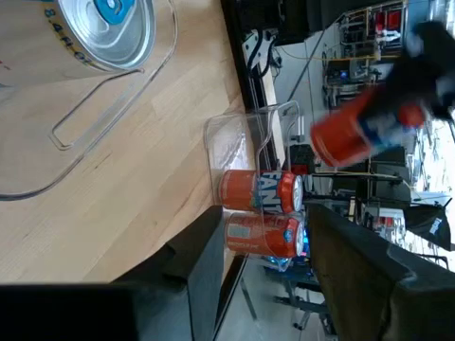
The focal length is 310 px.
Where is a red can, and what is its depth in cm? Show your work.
Location: (273, 237)
Edge pixels: (263, 254), (265, 215)
Size in the image = sqrt((265 - 263)^2 + (254 - 215)^2) = 39 px
Actual size: about 6.2 cm
Distance from the camera = focal length * actual size / size in the image = 310 * 6.2 / 39 = 49.3 cm
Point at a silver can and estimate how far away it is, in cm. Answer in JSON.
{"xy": [9, 43], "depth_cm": 12.3}
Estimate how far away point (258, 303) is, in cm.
260.9
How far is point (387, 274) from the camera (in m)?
0.061
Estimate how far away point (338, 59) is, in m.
3.969
